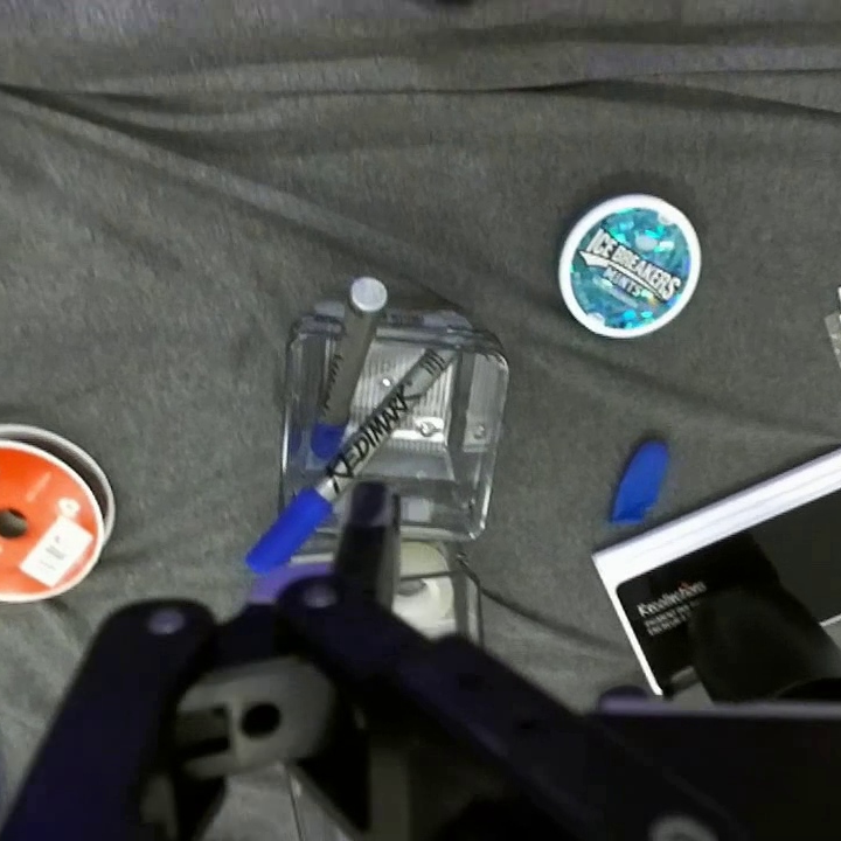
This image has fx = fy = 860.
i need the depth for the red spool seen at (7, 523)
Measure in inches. Somewhere near 19 in.
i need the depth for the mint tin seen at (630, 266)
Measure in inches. Somewhere near 18 in.
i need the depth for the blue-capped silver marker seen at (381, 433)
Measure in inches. Somewhere near 16 in.
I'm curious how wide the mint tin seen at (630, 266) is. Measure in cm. 8 cm wide.
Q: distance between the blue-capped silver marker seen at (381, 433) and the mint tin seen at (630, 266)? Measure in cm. I'd say 16 cm.
